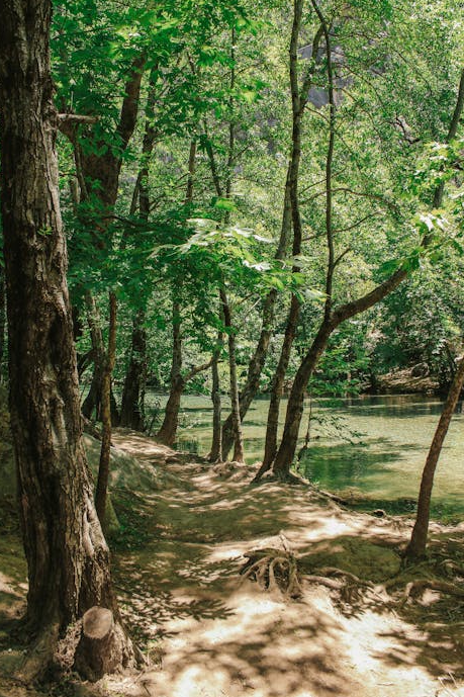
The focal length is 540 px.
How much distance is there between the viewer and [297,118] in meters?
10.0

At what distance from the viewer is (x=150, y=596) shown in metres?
5.62

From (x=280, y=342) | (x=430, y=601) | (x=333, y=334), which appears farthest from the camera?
(x=280, y=342)

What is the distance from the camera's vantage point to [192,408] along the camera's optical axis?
111 feet

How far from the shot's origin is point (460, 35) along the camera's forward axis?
990cm

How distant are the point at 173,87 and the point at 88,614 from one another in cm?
546

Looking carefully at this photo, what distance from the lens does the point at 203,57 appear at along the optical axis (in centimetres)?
567

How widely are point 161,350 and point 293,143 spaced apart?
961cm

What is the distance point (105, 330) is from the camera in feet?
44.4

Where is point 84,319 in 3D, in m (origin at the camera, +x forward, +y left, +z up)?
(11.39, 3.10, 0.62)

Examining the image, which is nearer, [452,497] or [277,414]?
[277,414]

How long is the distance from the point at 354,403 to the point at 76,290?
31.6 meters

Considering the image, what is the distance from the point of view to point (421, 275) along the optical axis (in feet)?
44.9

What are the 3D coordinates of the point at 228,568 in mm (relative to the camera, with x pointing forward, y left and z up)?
(6457, 36, -2586)

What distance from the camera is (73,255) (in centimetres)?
537

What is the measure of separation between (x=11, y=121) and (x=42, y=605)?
3.33 m

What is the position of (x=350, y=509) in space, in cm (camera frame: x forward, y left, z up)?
(1192, -258, -350)

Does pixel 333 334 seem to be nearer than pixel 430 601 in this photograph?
No

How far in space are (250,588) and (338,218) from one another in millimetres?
10861

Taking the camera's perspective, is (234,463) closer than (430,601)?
No

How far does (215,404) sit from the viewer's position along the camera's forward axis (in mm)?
14834

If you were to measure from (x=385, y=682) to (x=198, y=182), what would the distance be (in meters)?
12.6

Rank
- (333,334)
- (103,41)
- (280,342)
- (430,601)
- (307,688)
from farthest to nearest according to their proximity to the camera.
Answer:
(280,342), (333,334), (430,601), (103,41), (307,688)
